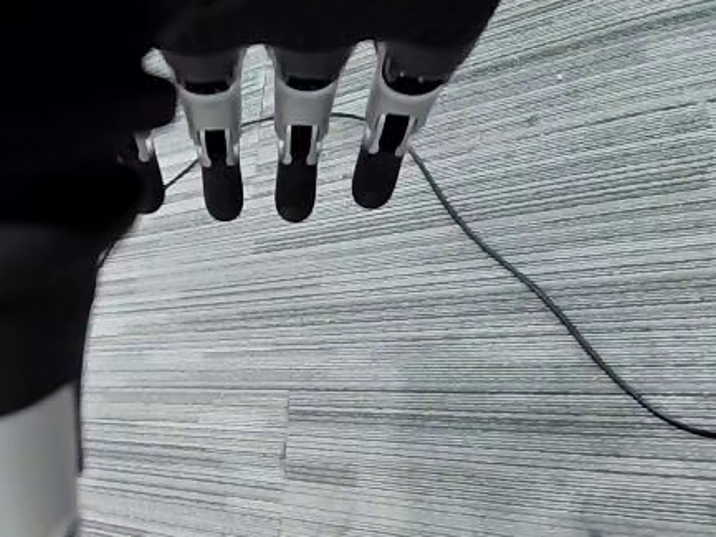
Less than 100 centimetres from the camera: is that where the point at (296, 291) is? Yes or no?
Yes.
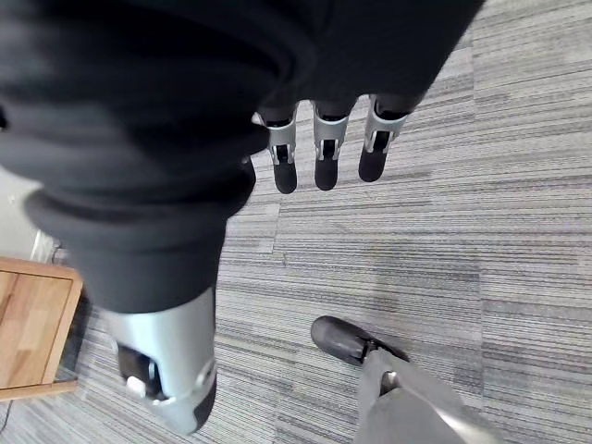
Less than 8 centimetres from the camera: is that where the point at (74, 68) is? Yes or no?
Yes.
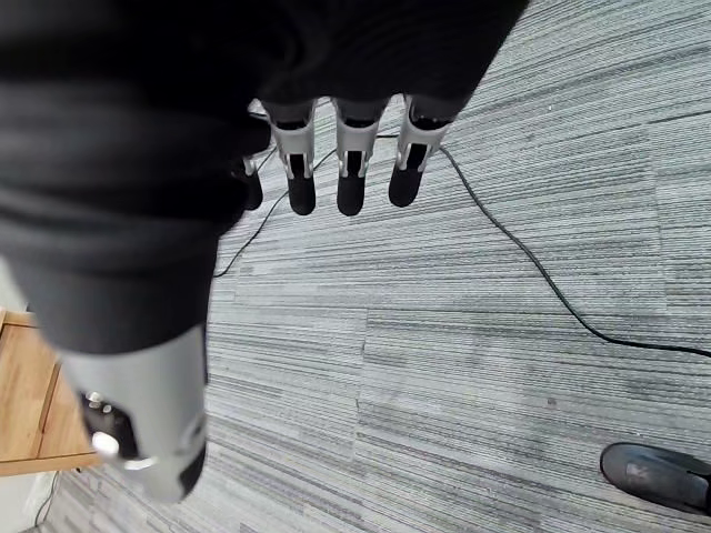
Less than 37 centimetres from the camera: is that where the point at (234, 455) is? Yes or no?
No.
